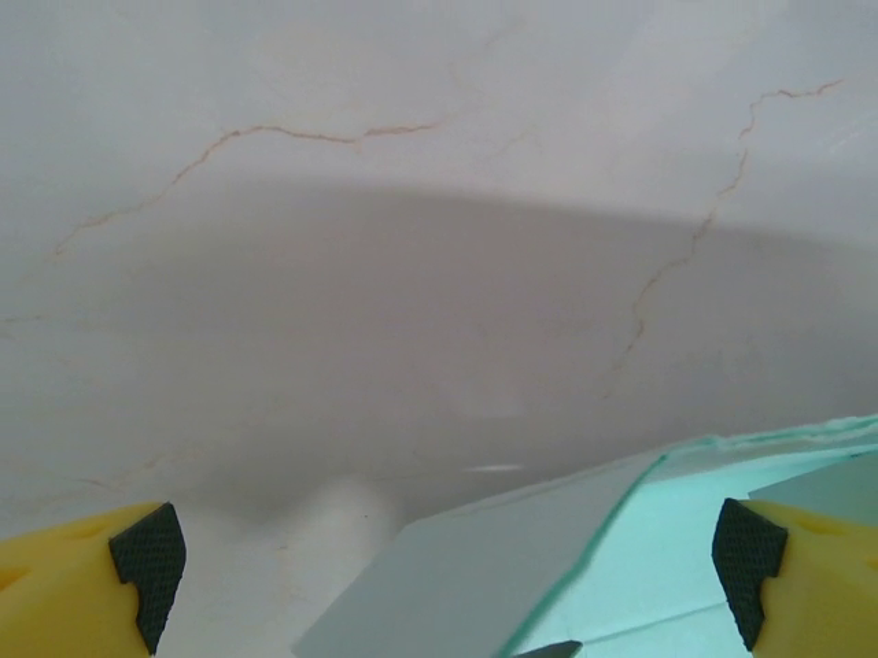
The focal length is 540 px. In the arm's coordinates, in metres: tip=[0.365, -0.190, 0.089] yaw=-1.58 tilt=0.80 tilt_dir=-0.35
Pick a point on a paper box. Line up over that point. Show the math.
Paper box: pixel (593, 558)
Where the gripper would land: (369, 514)
Offset right in the image: about 0.068 m
Offset up in the image: about -0.013 m
Image right, in the arm's axes = (cos(yaw), sin(yaw)) = (cos(-1.58), sin(-1.58)) = (-0.009, -1.000)
Image up, in the arm's axes = (-sin(yaw), cos(yaw)) = (1.000, -0.009)
Move = offset right * image right + offset up * image up = 0.068 * (-0.009, -1.000) + (-0.013) * (1.000, -0.009) = (-0.014, -0.068) m
New position = tip + move = (0.365, -0.190) + (-0.014, -0.068) = (0.351, -0.258) m
Length of the move = sqrt((-0.014)^2 + (-0.068)^2) = 0.069 m
Lined up already (within 0.02 m)? 0.069 >= 0.02, so no
